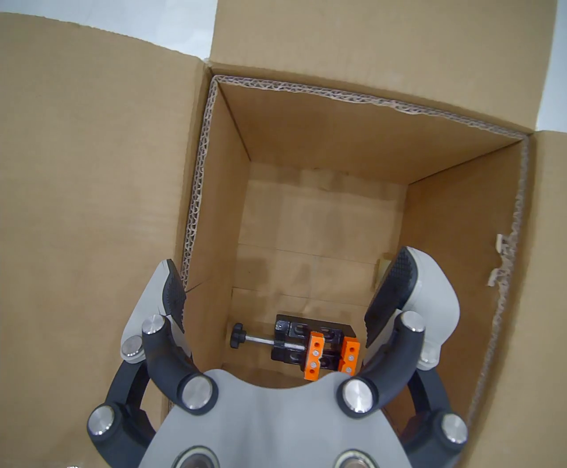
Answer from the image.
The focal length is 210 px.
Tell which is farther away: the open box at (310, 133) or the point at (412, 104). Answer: The open box at (310, 133) is farther.
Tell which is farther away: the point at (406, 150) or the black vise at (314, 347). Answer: The black vise at (314, 347) is farther.
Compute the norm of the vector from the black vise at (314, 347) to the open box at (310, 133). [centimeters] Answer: Looks like 23.3 cm.
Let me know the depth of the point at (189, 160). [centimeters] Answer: 13.7 cm.
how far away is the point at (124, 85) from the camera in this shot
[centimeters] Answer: Roughly 12.4 cm.
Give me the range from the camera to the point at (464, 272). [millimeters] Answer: Maybe 185 mm.
